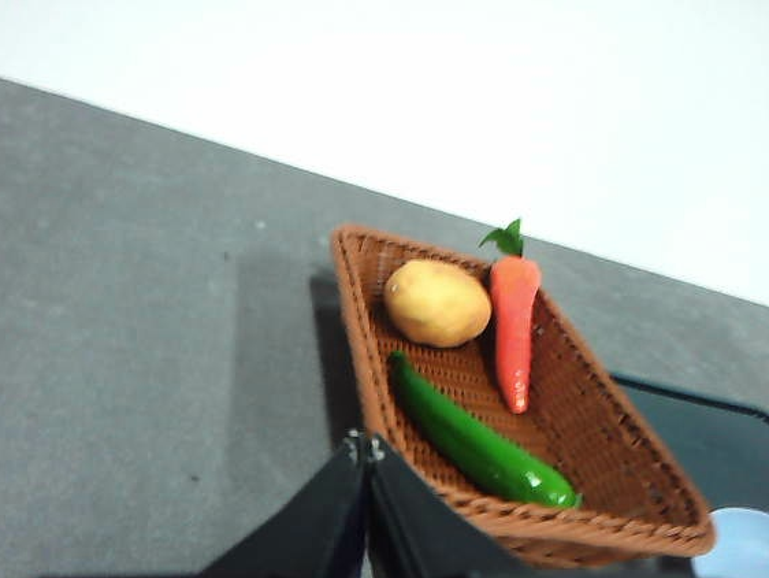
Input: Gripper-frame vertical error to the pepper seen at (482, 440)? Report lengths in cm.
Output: down by 11.4 centimeters
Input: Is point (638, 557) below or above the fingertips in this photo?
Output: below
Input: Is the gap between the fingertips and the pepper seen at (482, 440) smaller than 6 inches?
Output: no
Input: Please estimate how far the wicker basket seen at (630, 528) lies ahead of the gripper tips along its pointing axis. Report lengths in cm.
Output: 13.9 centimeters
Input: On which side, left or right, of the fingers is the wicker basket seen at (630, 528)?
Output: right
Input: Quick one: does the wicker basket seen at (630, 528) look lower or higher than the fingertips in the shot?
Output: lower
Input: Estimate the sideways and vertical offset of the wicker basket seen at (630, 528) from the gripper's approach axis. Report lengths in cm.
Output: right by 12.9 centimeters; down by 12.7 centimeters
